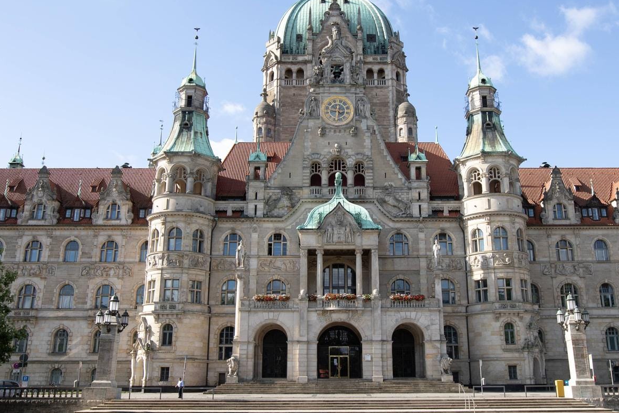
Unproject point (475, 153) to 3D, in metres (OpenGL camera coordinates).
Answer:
(12.90, 4.14, -46.33)

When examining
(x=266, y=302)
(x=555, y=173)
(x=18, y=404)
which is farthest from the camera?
(x=555, y=173)

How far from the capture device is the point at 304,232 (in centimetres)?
4280

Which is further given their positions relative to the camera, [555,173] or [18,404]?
[555,173]

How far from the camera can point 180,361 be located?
42.7 meters

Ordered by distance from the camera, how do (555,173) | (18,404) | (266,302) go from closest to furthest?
(18,404)
(266,302)
(555,173)

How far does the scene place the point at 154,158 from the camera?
4781 cm

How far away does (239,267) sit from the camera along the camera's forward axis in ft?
138

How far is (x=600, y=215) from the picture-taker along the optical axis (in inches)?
1885

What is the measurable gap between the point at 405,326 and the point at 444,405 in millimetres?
11706

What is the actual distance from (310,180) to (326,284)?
8379 mm

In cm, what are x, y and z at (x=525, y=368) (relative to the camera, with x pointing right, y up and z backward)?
(1483, -1107, -4089)

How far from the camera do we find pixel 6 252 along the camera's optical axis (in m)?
48.2

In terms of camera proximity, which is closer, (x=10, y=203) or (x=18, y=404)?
(x=18, y=404)

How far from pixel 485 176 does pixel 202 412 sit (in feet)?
90.3

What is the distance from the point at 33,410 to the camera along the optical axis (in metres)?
29.9

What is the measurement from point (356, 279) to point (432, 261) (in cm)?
612

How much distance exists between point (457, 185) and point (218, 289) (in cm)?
2092

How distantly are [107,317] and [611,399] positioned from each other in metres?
26.1

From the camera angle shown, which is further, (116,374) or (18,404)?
(116,374)

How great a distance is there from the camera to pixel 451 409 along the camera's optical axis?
29765 mm

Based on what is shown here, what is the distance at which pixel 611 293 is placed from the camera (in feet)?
150

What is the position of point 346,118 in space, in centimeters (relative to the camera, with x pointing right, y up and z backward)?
(305, 721, -4900)
